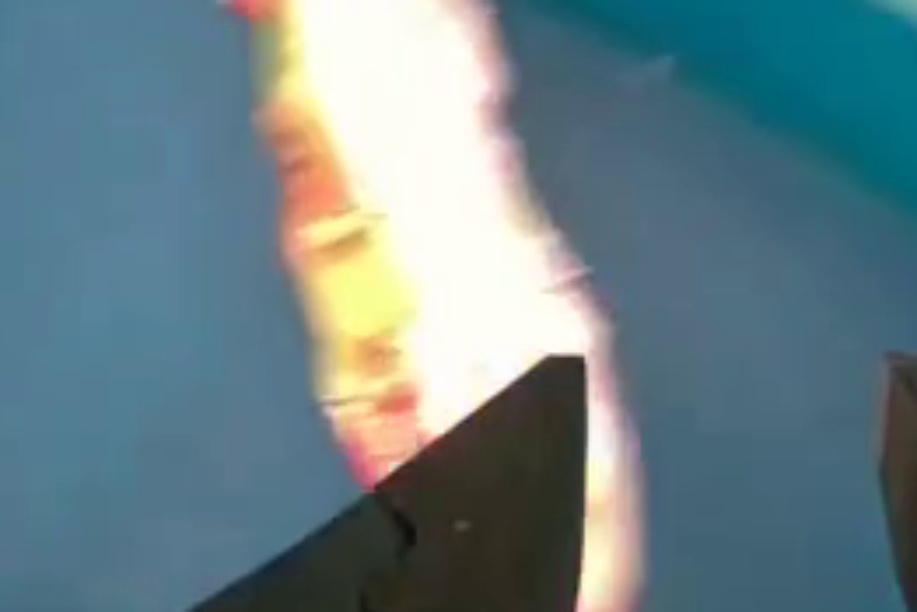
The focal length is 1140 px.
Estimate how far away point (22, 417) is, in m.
0.19
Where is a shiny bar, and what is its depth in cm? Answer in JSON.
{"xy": [397, 180], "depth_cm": 17.6}
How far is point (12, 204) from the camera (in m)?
0.20
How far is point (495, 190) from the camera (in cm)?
18.5
